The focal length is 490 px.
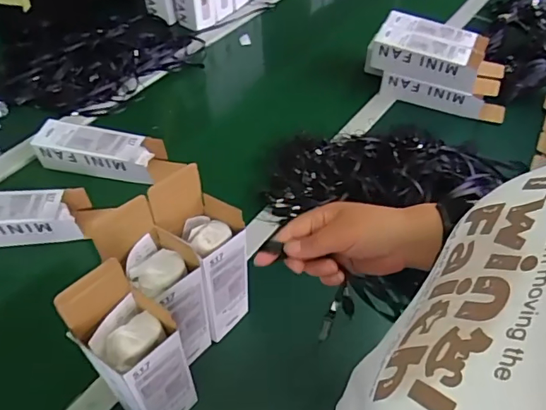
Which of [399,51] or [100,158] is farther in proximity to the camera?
[399,51]

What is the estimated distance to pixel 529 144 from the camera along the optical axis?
913 mm

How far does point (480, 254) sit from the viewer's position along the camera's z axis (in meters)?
0.261

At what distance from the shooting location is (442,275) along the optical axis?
275 mm

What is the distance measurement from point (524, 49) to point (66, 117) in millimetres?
1013

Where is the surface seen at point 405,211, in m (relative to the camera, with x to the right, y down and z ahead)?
(0.118, 0.006, 0.429)

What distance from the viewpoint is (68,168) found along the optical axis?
0.864 m

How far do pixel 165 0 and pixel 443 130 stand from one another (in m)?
0.705

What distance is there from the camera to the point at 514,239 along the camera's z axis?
0.251m

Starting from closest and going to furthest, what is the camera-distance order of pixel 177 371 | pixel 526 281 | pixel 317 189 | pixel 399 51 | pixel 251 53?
pixel 526 281
pixel 177 371
pixel 317 189
pixel 399 51
pixel 251 53

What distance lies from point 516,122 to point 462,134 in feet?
0.422

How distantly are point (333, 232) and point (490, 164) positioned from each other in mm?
564

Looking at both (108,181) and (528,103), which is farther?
(528,103)

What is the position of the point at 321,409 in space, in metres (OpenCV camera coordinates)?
(0.063, 0.264, 0.625)

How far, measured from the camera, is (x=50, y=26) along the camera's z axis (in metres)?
1.168

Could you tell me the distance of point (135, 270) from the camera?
1.694 ft

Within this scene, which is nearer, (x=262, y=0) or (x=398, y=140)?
(x=398, y=140)

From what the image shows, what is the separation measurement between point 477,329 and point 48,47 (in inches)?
45.09

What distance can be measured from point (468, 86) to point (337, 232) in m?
0.634

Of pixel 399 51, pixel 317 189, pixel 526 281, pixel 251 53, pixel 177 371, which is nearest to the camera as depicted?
pixel 526 281

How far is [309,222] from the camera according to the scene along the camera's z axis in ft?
1.456

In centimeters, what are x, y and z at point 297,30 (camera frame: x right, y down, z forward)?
(6.8, -47.1, 133.3)

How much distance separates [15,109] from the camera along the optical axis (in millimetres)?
979
